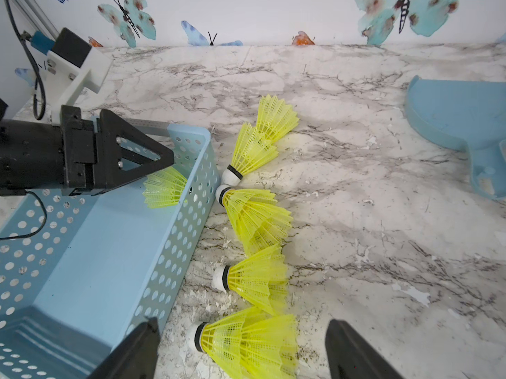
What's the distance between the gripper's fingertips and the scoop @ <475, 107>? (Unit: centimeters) roughly 41.9 centimeters
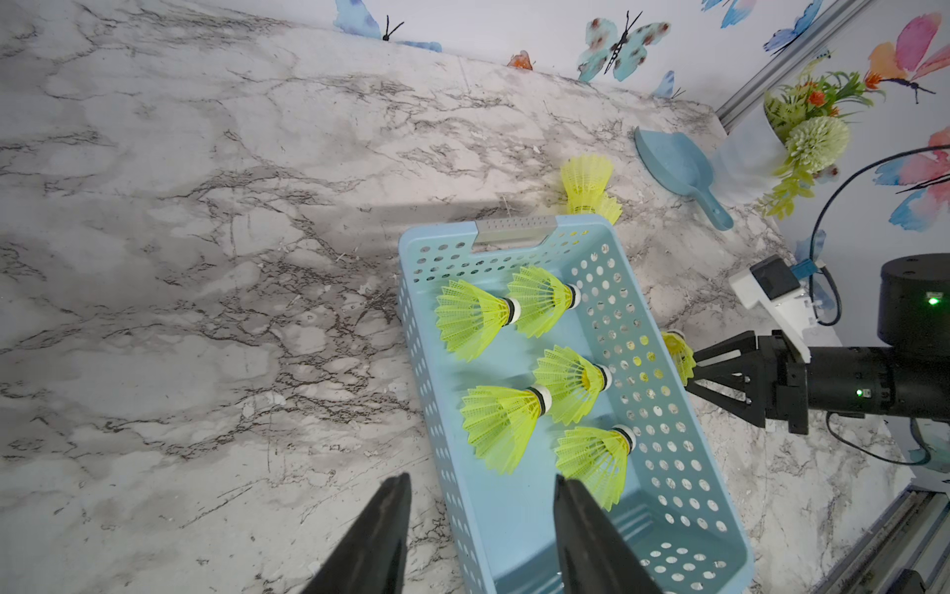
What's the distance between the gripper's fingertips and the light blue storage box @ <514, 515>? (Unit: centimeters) roughly 21.5 centimeters
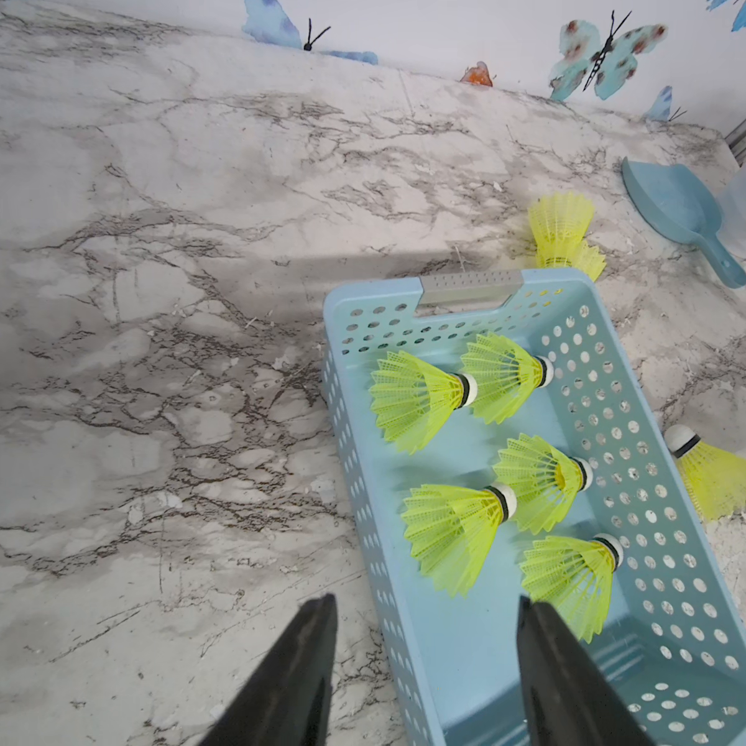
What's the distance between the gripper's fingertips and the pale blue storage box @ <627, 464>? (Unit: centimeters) roughly 26.0 centimeters
